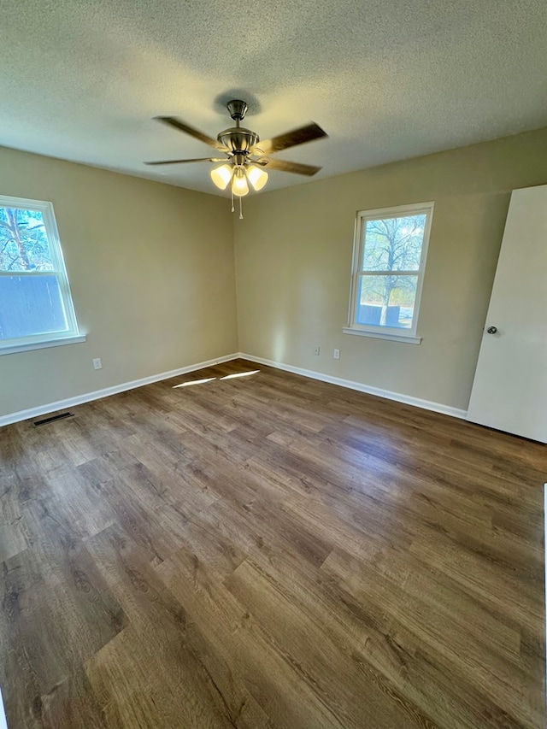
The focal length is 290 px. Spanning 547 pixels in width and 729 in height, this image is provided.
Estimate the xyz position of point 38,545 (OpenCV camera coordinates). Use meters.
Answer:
(-1.28, 0.99, 1.58)

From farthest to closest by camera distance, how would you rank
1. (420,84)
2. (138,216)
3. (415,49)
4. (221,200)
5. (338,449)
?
(221,200) → (138,216) → (338,449) → (420,84) → (415,49)

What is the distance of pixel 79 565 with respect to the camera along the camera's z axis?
4.82 feet

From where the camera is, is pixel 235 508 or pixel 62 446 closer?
pixel 235 508

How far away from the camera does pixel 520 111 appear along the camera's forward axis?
1.94m

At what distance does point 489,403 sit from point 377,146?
251 centimetres

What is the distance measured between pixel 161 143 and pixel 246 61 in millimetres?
1273

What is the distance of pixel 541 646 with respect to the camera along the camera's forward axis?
3.71ft

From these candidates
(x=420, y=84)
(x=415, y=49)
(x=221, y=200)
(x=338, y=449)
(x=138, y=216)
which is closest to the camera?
(x=415, y=49)

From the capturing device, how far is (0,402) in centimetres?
279

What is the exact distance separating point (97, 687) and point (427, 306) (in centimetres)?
339

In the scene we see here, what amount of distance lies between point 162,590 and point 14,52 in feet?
8.93

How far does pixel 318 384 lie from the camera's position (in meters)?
3.83

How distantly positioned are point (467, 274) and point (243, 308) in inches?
122

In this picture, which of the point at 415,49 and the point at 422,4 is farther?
the point at 415,49

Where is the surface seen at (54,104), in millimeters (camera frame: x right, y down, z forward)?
(-1423, -1687, 1867)

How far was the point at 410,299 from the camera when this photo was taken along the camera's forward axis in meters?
3.07

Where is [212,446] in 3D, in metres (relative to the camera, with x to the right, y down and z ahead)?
(-0.52, 0.70, 2.47)

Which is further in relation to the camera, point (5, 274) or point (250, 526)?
point (5, 274)

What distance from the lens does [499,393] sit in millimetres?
2594

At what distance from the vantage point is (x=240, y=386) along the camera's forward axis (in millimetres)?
3740

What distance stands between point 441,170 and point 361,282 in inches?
47.9

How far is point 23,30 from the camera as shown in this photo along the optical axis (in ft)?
4.26
